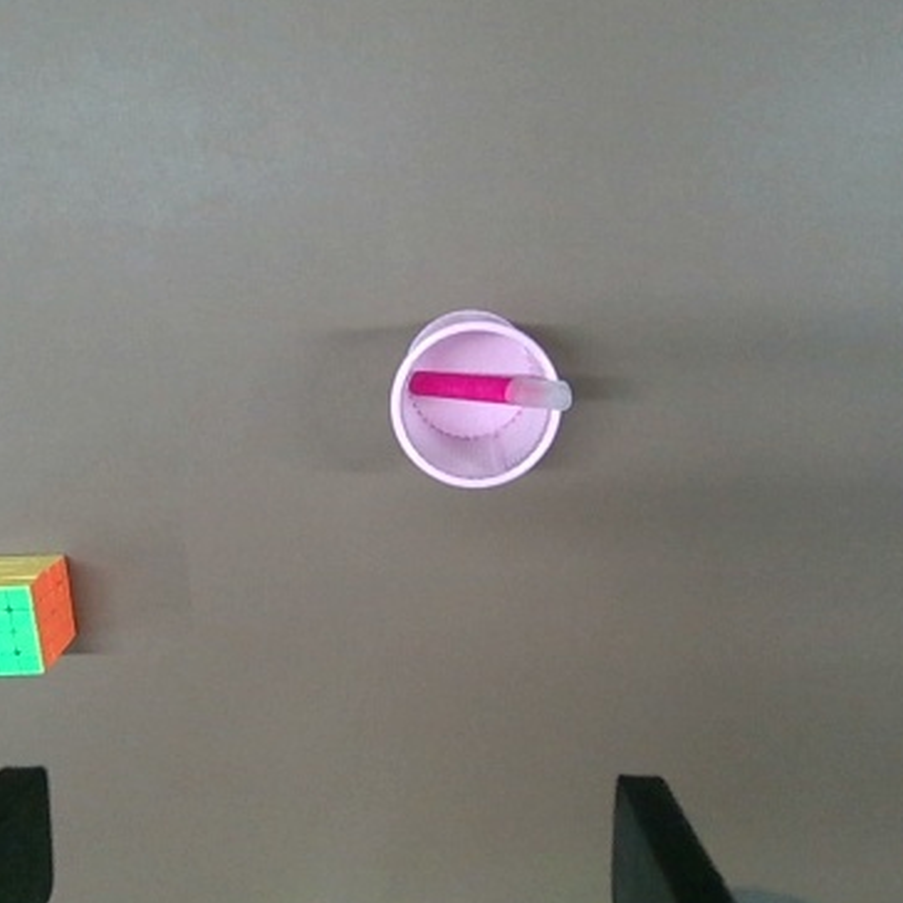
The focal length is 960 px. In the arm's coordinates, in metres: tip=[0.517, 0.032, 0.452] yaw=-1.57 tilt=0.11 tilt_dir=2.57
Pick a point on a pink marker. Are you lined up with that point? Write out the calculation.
Pink marker: at (449, 384)
Where the gripper would land: (415, 461)
Gap right in the picture ≈ 0.019 m
Gap up in the picture ≈ 0.038 m
Picture right, in the arm's axes = (cos(yaw), sin(yaw)) = (cos(-1.57), sin(-1.57)) = (0.001, -1.000)
Picture up, in the arm's axes = (-sin(yaw), cos(yaw)) = (1.000, 0.001)
Move = gap right × picture right + gap up × picture up = 0.019 × (0.001, -1.000) + 0.038 × (1.000, 0.001) = (0.038, -0.019) m
New position = tip + move = (0.517, 0.032) + (0.038, -0.019) = (0.555, 0.013) m
Distance to move = √(0.038² + (-0.019)²) = 0.042 m
Lined up (within 0.02 m)? 0.042 ≥ 0.02, so no
